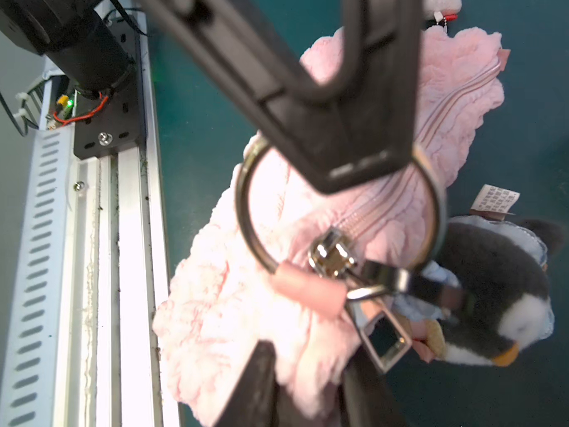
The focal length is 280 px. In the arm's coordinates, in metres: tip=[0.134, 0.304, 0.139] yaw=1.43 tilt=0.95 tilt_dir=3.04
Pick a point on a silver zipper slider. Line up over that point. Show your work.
Silver zipper slider: pixel (332, 253)
Spot straight below the gripper: (313, 356)
Gap right in the image ≈ 0.006 m
Gap up in the image ≈ 0.027 m
Image right, in the arm's axes = (cos(yaw), sin(yaw)) = (cos(1.43), sin(1.43)) = (0.140, 0.990)
Image up, in the arm's axes = (-sin(yaw), cos(yaw)) = (-0.990, 0.140)
Move = gap right × image right + gap up × image up = 0.006 × (0.140, 0.990) + 0.027 × (-0.990, 0.140) = (-0.026, 0.010) m
Goal = tip + move = (0.134, 0.304) + (-0.026, 0.010) = (0.108, 0.314) m
Length of the move = √((-0.026)² + 0.010²) = 0.028 m
Lined up before the move (within 0.02 m)? 0.028 ≥ 0.02, so no
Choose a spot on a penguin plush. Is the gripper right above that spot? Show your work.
Penguin plush: pixel (496, 285)
Spot straight below the gripper: (313, 356)
Gap right in the image ≈ 0.095 m
Gap up in the image ≈ 0.031 m
Image right, in the arm's axes = (cos(yaw), sin(yaw)) = (cos(1.43), sin(1.43)) = (0.140, 0.990)
Image up, in the arm's axes = (-sin(yaw), cos(yaw)) = (-0.990, 0.140)
Move = gap right × image right + gap up × image up = 0.095 × (0.140, 0.990) + 0.031 × (-0.990, 0.140) = (-0.017, 0.098) m
Goal = tip + move = (0.134, 0.304) + (-0.017, 0.098) = (0.117, 0.402) m
Length of the move = √((-0.017)² + 0.098²) = 0.099 m
Lined up (within 0.02 m)? 0.099 ≥ 0.02, so no
